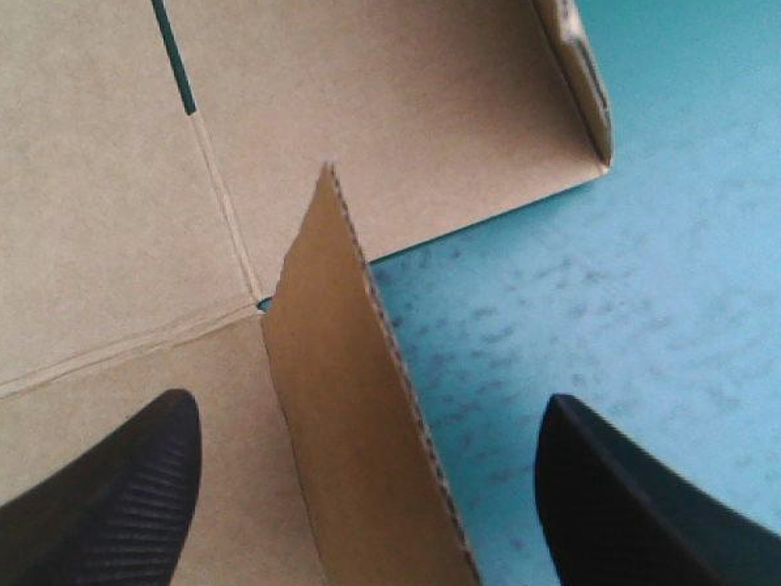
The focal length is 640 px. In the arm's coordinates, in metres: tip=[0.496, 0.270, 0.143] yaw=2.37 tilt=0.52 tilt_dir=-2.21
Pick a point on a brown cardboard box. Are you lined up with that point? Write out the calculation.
Brown cardboard box: pixel (119, 226)
Spot straight below the gripper: (379, 414)
Error right in the picture: about -0.078 m
Error up in the picture: about 0.053 m
Picture right, in the arm's axes = (cos(yaw), sin(yaw)) = (cos(2.37), sin(2.37)) = (-0.717, 0.697)
Picture up, in the arm's axes = (-sin(yaw), cos(yaw)) = (-0.697, -0.717)
Move = error right * picture right + error up * picture up = -0.078 * (-0.717, 0.697) + 0.053 * (-0.697, -0.717) = (0.019, -0.092) m
Goal = tip + move = (0.496, 0.270) + (0.019, -0.092) = (0.515, 0.178) m
Length of the move = sqrt(0.019^2 + (-0.092)^2) = 0.094 m
Lined up (within 0.02 m)? 0.094 >= 0.02, so no
